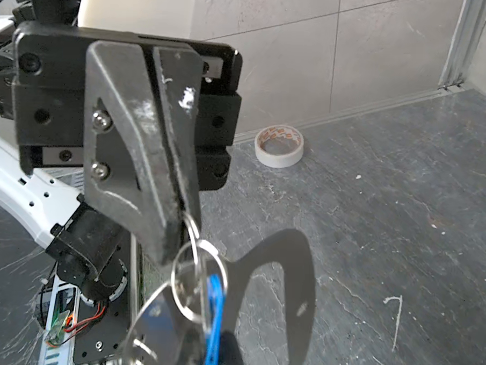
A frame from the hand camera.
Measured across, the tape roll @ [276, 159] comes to nine centimetres.
